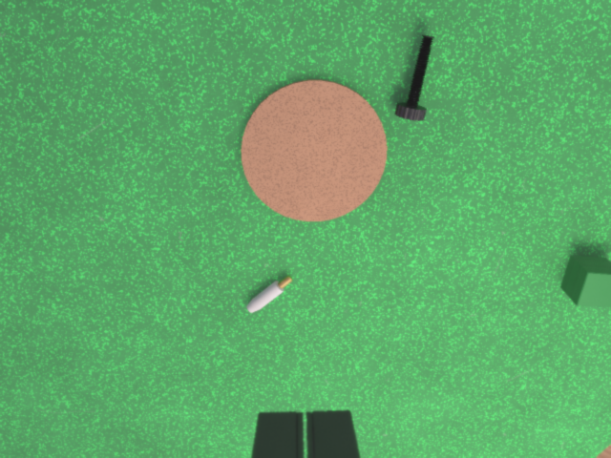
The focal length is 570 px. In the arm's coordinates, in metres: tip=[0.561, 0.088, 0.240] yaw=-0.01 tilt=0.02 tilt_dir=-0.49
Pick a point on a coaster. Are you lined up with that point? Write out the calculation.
Coaster: at (313, 150)
Spot straight below the gripper: (292, 138)
Error right in the image ≈ 0.014 m
Error up in the image ≈ -0.009 m
Image right, in the arm's axes = (cos(yaw), sin(yaw)) = (cos(-0.01), sin(-0.01)) = (1.000, -0.010)
Image up, in the arm's axes = (-sin(yaw), cos(yaw)) = (0.010, 1.000)
Move = error right * image right + error up * image up = 0.014 * (1.000, -0.010) + (-0.009) * (0.010, 1.000) = (0.014, -0.009) m
New position = tip + move = (0.561, 0.088) + (0.014, -0.009) = (0.575, 0.079) m
Length of the move = sqrt(0.014^2 + (-0.009)^2) = 0.017 m
Lined up (within 0.02 m)? 0.017 < 0.02, so yes
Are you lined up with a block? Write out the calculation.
Block: at (588, 281)
Spot straight below the gripper: (292, 138)
Error right in the image ≈ 0.204 m
Error up in the image ≈ -0.102 m
Image right, in the arm's axes = (cos(yaw), sin(yaw)) = (cos(-0.01), sin(-0.01)) = (1.000, -0.010)
Image up, in the arm's axes = (-sin(yaw), cos(yaw)) = (0.010, 1.000)
Move = error right * image right + error up * image up = 0.204 * (1.000, -0.010) + (-0.102) * (0.010, 1.000) = (0.203, -0.104) m
New position = tip + move = (0.561, 0.088) + (0.203, -0.104) = (0.764, -0.016) m
Length of the move = sqrt(0.203^2 + (-0.104)^2) = 0.228 m
Lined up (within 0.02 m)? 0.228 >= 0.02, so no
